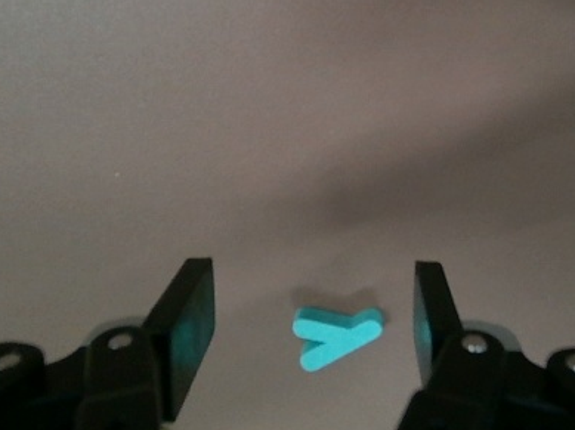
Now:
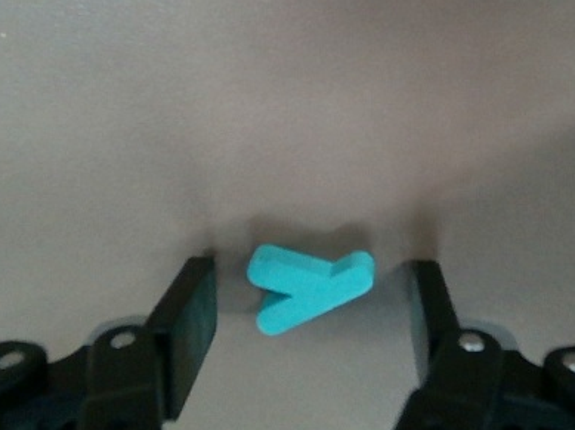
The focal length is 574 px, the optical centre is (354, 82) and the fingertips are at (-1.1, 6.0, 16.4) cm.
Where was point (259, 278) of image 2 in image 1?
[301, 331]
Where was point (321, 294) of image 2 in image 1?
[345, 341]
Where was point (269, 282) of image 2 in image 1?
[308, 334]
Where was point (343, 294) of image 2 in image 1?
[361, 340]
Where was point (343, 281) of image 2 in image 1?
[361, 331]
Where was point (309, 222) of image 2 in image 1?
[334, 289]
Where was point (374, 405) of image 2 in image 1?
[387, 417]
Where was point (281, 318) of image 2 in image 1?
[318, 358]
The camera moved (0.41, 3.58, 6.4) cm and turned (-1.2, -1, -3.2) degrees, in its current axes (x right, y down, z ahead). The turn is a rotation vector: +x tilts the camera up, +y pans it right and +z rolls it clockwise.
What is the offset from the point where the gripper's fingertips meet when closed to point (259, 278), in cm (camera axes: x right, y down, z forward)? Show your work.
Match in image 1: (301, 331)
Lens distortion: small
Corrected for the turn = (301, 331) rotated by (1.2, 1, 3.2) degrees = (298, 313)
Parallax in x = 298 − 259 = 39 px
Pixels from centre = 298 − 354 = -56 px
Depth = (focal length × move right − pixels from centre × move ahead) / parallax = (574 × 0.41 − (-56) × 6.4) / 39 = (235.34 − (-358.4)) / 39 = 593.74 / 39 = 15.2 cm
Right of the camera = (x − centre x) × depth / focal length = (259 − 354) × 15.2 / 574 = -2.5 cm
Down from the camera = (y − centre y) × depth / focal length = (278 − 82) × 15.2 / 574 = 5.2 cm
From the fingertips = (right, down, depth) − fingertips = (-2.5, 5.2, 15.2) − (-1.1, 6.0, 16.4) = (-1.4, -0.8, -1.2) cm
Between the fingers? yes
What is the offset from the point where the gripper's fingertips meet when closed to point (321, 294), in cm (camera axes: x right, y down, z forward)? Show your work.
Match in image 1: (345, 341)
Lens distortion: small
Corrected for the turn = (345, 341) rotated by (1.2, 1, 3.2) degrees = (341, 326)
Parallax in y = 326 − 294 = 32 px
Pixels from centre = 326 − 82 = 244 px
Depth = (focal length × move down − pixels from centre × move ahead) / parallax = (574 × 3.58 − 244 × 6.4) / 32 = (2054.92 − 1561.6) / 32 = 493.32 / 32 = 15.4 cm
Right of the camera = (x − centre x) × depth / focal length = (321 − 354) × 15.4 / 574 = -0.9 cm
Down from the camera = (y − centre y) × depth / focal length = (294 − 82) × 15.4 / 574 = 5.7 cm
From the fingertips = (right, down, depth) − fingertips = (-0.9, 5.7, 15.4) − (-1.1, 6.0, 16.4) = (0.2, -0.3, -1.0) cm
Between the fingers? yes
